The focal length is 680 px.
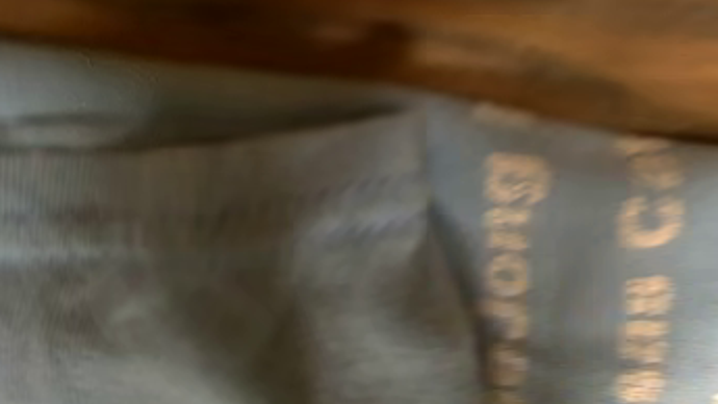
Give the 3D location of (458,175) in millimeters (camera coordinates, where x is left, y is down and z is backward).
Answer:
(-14, -4, -95)

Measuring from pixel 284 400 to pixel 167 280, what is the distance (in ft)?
0.083

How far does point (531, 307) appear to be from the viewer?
0.097m

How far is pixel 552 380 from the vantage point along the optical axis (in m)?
0.098

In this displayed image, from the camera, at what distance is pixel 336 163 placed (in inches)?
3.80

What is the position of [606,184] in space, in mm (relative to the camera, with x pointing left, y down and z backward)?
(-36, -3, -95)

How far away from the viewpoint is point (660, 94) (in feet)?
0.321

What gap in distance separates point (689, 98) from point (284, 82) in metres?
0.060

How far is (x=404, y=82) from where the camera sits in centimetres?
10.0

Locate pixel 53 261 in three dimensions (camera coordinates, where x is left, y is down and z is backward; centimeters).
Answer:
(4.5, 0.9, -10.4)

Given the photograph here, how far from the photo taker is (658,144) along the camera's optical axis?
0.324 feet

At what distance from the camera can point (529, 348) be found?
98 millimetres

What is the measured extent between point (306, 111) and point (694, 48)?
56mm

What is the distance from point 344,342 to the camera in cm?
10.0

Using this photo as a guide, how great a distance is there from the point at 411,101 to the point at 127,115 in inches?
1.57

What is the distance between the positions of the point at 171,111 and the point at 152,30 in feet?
0.037

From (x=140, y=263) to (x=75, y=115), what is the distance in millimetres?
22

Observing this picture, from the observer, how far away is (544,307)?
3.81 inches
